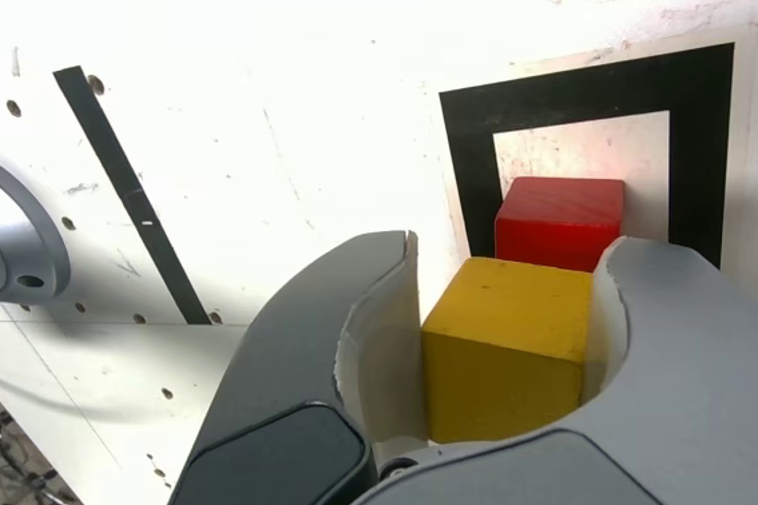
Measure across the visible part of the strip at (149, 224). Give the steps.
True size ≈ 14.9 cm
Endpoints: (65, 68), (202, 323)
Size in the image = √((202 − 65)² + (323 − 68)²) = 289 px
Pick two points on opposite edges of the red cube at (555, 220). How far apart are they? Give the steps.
True size ≈ 3.9 cm
Endpoints: (497, 214), (619, 228)
Size in the image = √((619 − 497)² + (228 − 214)²) = 123 px
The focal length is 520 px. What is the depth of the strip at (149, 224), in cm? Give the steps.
Depth = focal length × true size ÷ size in the image = 520 × 14.9 ÷ 289 = 26.8 cm
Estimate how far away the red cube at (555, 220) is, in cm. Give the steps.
Depth = focal length × true size ÷ size in the image = 520 × 3.9 ÷ 123 = 16.5 cm
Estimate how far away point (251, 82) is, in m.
0.220
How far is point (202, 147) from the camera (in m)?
0.246
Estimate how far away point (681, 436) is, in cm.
6.1
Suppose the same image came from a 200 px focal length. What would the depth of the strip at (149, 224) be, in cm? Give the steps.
Depth = focal length × true size ÷ size in the image = 200 × 14.9 ÷ 289 = 10.3 cm
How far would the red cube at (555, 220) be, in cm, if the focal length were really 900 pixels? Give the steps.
Depth = focal length × true size ÷ size in the image = 900 × 3.9 ÷ 123 = 28.5 cm
